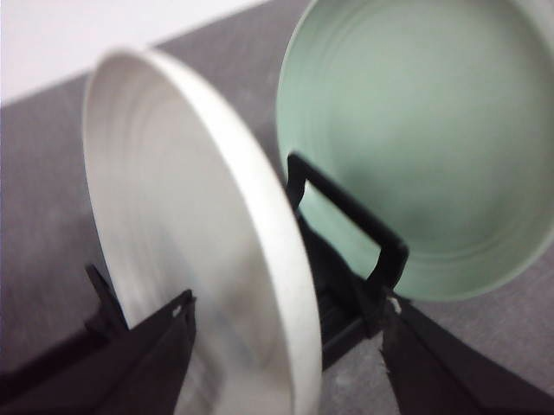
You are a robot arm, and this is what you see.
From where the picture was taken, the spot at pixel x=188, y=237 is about nineteen centimetres away.
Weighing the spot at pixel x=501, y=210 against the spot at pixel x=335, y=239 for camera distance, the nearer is the spot at pixel x=501, y=210.
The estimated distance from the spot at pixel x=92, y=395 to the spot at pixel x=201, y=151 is ten centimetres.
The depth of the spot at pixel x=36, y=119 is forty-six centimetres.
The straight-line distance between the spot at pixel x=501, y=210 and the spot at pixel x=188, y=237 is seventeen centimetres.
